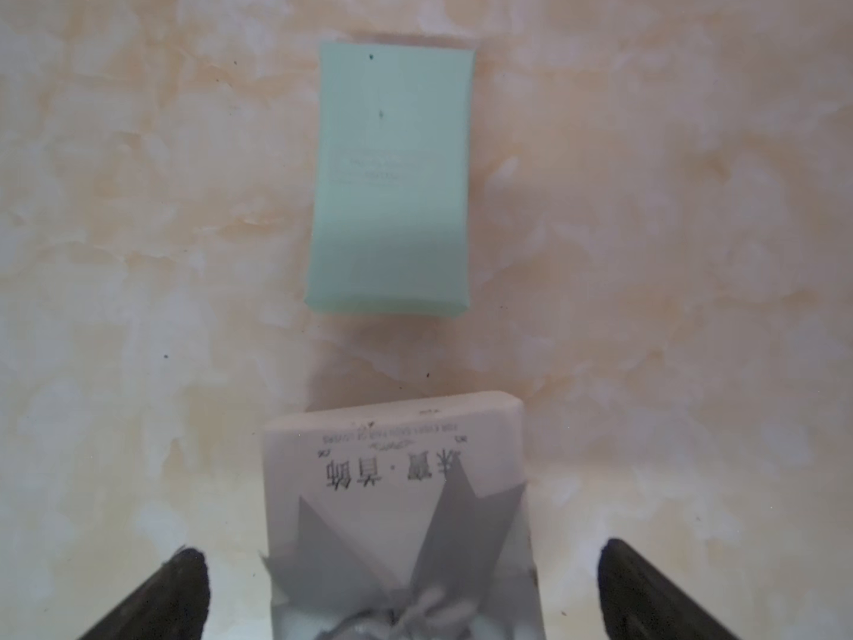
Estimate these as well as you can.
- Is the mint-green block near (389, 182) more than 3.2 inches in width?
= No
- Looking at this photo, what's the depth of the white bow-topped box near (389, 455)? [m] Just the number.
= 0.11
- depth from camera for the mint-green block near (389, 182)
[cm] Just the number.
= 12
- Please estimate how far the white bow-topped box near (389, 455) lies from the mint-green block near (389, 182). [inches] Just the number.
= 3
